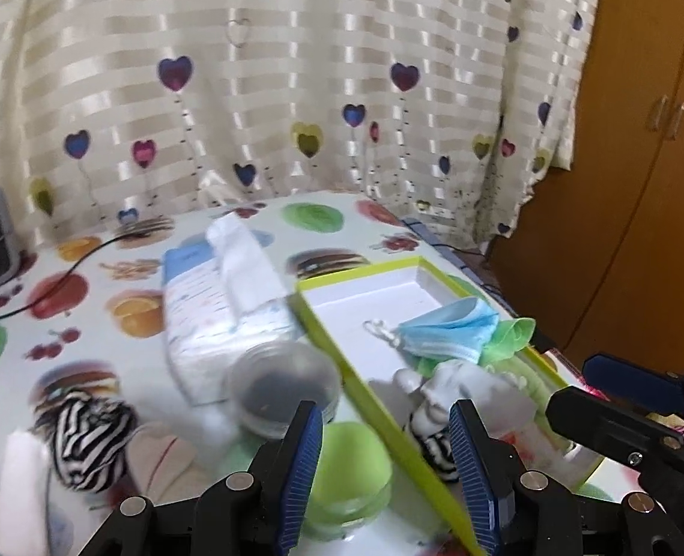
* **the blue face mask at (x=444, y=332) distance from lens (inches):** 10.6
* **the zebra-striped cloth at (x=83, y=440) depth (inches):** 7.2
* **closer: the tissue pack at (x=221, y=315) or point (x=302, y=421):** point (x=302, y=421)
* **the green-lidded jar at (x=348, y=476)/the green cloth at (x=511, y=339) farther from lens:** green cloth
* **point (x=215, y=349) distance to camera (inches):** 9.1
